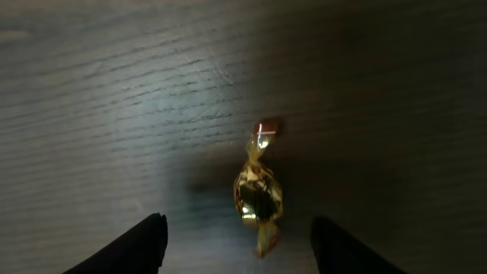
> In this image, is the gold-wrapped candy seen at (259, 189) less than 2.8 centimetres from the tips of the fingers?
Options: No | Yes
Yes
